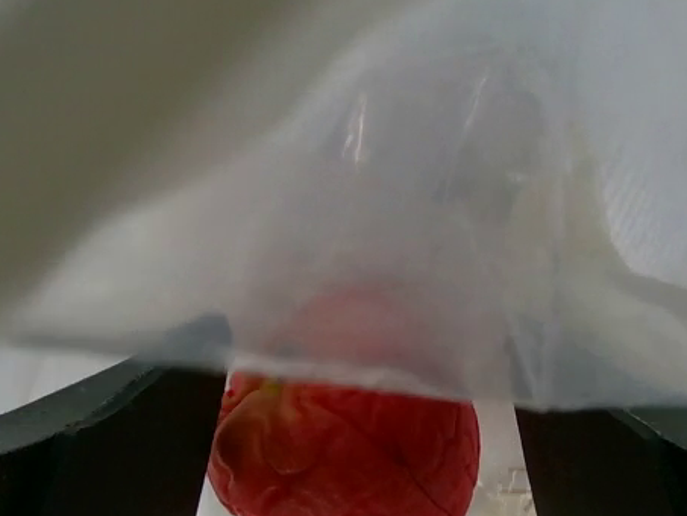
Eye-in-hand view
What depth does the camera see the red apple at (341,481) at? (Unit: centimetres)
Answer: ~12.1 centimetres
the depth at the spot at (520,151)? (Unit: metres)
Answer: ~0.161 metres
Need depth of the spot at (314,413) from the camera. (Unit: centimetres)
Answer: ~12.4 centimetres
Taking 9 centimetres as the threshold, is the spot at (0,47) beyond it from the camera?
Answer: yes
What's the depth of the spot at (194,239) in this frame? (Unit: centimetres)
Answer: ~18.1 centimetres
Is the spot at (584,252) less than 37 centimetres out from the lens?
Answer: yes
